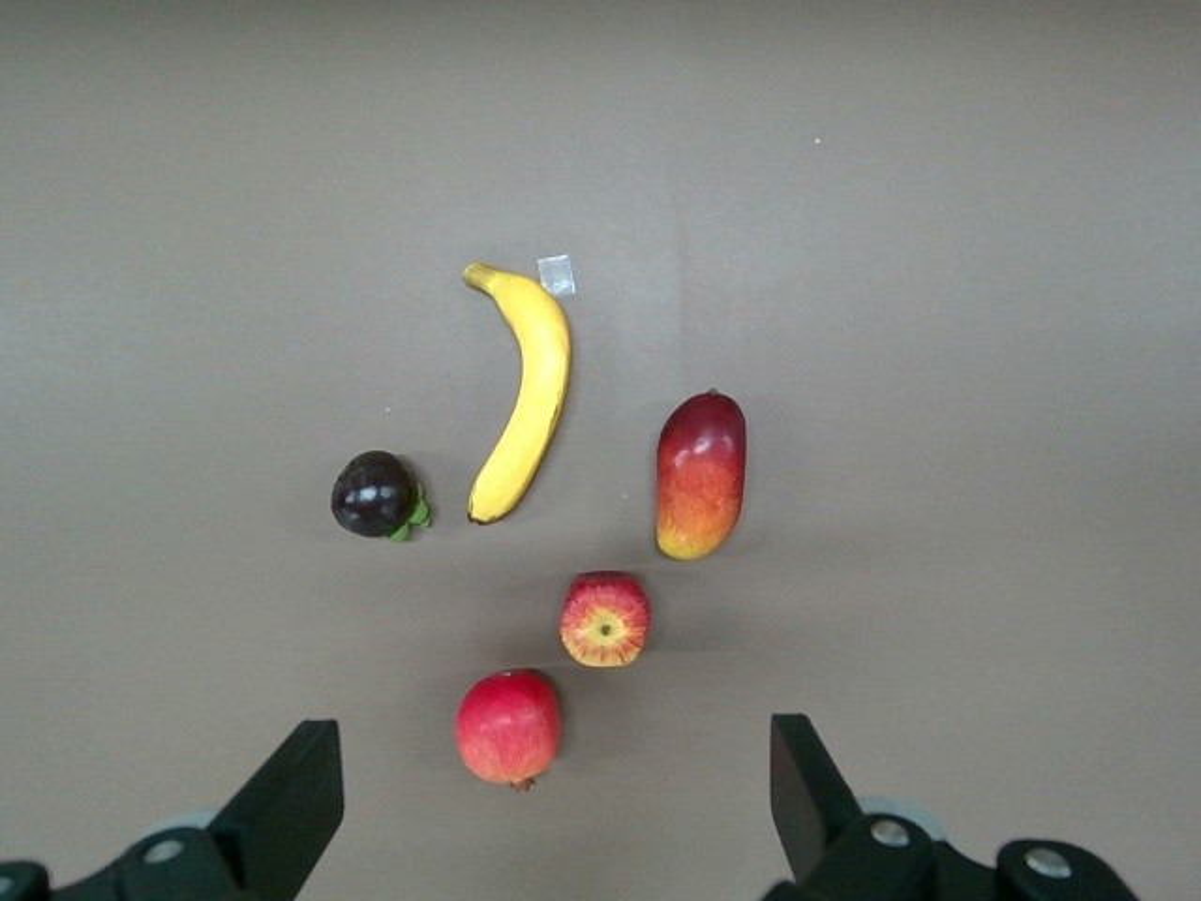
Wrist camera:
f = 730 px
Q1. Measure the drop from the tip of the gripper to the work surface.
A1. The drop is 396 millimeters.

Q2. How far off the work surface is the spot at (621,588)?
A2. It's 54 millimeters up.

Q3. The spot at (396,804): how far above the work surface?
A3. It's 0 millimeters up.

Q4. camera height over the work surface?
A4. It's 553 millimeters up.

